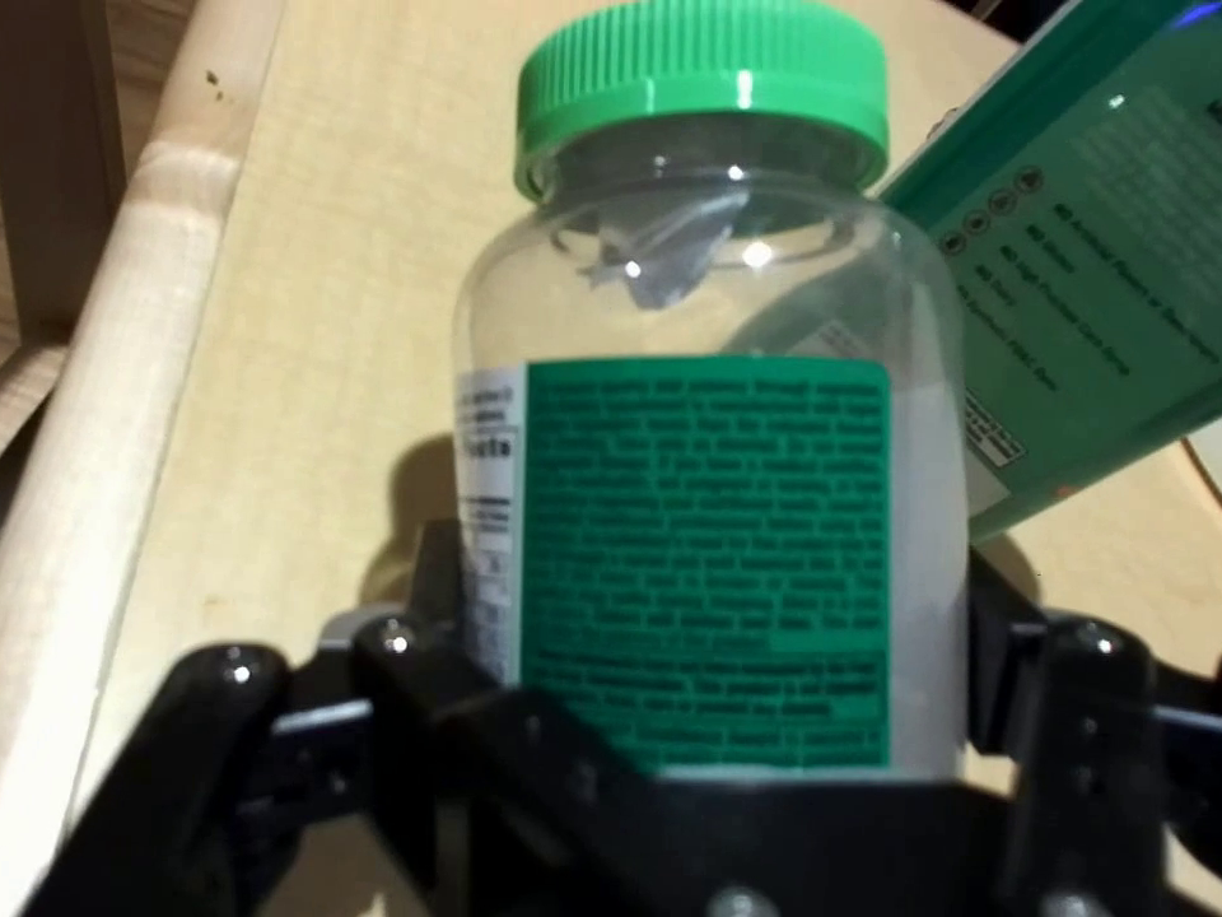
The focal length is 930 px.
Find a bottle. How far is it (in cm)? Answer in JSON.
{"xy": [709, 335], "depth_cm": 11.1}
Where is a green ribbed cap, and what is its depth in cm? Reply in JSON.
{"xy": [653, 59], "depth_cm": 12.2}
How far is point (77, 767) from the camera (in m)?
0.169
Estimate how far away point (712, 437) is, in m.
0.109
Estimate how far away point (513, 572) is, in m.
0.120
